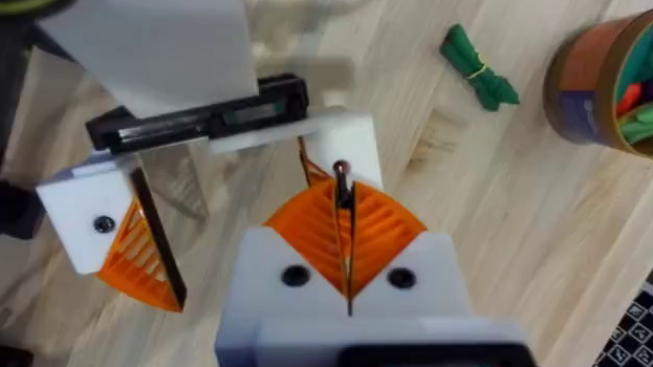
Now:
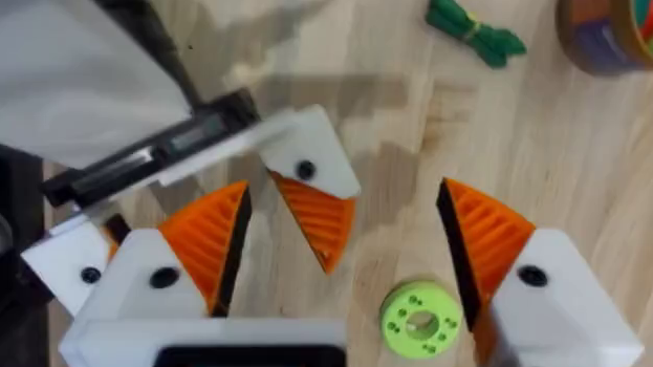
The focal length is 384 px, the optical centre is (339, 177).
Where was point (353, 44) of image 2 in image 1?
[371, 54]
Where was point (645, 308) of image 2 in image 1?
[553, 348]
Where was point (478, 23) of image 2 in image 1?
[484, 66]
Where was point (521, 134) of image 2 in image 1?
[493, 175]
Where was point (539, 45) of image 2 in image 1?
[528, 100]
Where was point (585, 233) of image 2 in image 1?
[523, 273]
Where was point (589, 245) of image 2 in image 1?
[524, 285]
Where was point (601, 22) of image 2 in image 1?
[585, 94]
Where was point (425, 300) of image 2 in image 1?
hidden
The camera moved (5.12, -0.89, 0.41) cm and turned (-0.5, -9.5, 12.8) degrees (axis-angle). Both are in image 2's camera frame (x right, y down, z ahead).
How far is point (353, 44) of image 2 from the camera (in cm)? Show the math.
In image 1: (371, 54)
Lens distortion: small
Without the rotation = (371, 54) rotated by (0.5, 9.5, -12.8) degrees = (407, 36)
Parallax in x = 407 - 353 = 54 px
Pixels from centre = 407 - 339 = 68 px
Depth = (focal length * move right - pixels from centre * move ahead) / parallax = (384 * 5.12 - 68 * 0.41) / 54 = (1966.08 - 27.88) / 54 = 1938.2 / 54 = 35.9 cm
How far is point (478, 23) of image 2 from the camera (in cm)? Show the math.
In image 1: (484, 66)
Lens distortion: small
Without the rotation = (484, 66) rotated by (0.5, 9.5, -12.8) degrees = (530, 15)
Parallax in x = 530 - 478 = 52 px
Pixels from centre = 530 - 339 = 191 px
Depth = (focal length * move right - pixels from centre * move ahead) / parallax = (384 * 5.12 - 191 * 0.41) / 52 = (1966.08 - 78.31) / 52 = 1887.77 / 52 = 36.3 cm
